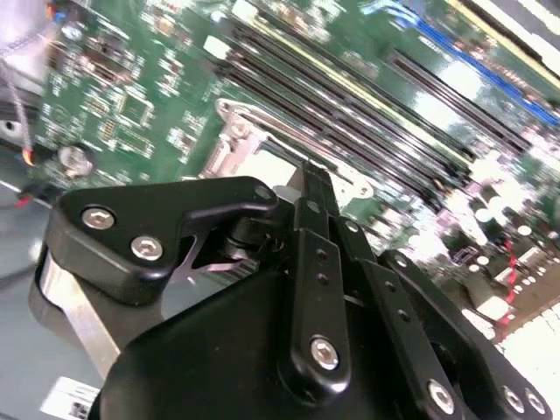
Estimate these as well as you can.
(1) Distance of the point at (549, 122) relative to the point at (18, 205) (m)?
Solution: Around 0.309 m.
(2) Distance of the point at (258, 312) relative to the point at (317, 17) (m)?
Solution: Around 0.148 m.
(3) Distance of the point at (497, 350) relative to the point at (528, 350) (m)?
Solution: Around 0.138 m.
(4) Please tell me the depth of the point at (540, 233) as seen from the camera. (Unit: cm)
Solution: Around 20.5 cm.
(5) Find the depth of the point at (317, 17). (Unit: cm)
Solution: Around 16.6 cm.
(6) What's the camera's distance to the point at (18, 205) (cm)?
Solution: Around 21.9 cm.
